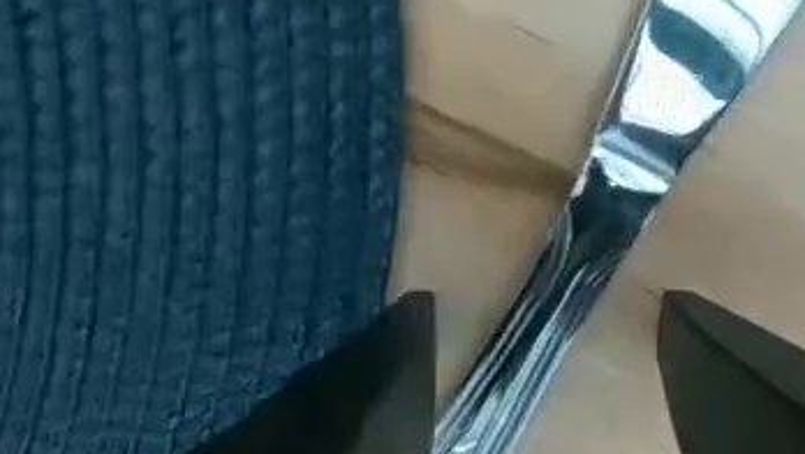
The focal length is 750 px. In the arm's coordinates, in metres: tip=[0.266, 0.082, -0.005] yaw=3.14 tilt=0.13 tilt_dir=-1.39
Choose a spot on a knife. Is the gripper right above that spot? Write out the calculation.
Knife: pixel (667, 116)
Going straight down, the gripper lands at: (549, 313)
Offset right in the picture ~ 0.016 m
Offset up in the picture ~ 0.029 m
Picture right, in the arm's axes = (cos(yaw), sin(yaw)) = (cos(3.14), sin(3.14)) = (-1.000, 0.002)
Picture up, in the arm's axes = (-sin(yaw), cos(yaw)) = (-0.002, -1.000)
Move = offset right * picture right + offset up * picture up = 0.016 * (-1.000, 0.002) + 0.029 * (-0.002, -1.000) = (-0.016, -0.029) m
Goal = tip + move = (0.266, 0.082) + (-0.016, -0.029) = (0.250, 0.053) m
Distance to move = sqrt((-0.016)**2 + (-0.029)**2) = 0.033 m
Lined up (within 0.02 m)? 0.033 >= 0.02, so no
